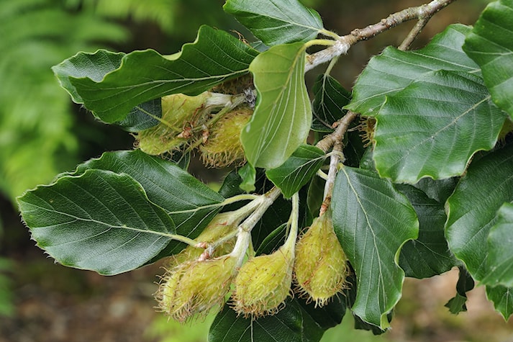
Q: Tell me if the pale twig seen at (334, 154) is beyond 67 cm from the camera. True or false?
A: false
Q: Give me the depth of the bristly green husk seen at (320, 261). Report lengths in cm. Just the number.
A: 27.6
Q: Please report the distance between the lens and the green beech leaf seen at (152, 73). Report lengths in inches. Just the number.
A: 10.3
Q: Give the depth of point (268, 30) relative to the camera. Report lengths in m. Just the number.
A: 0.297
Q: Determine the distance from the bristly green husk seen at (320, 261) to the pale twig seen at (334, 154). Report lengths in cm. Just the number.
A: 3.2
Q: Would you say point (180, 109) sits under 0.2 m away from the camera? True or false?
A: false
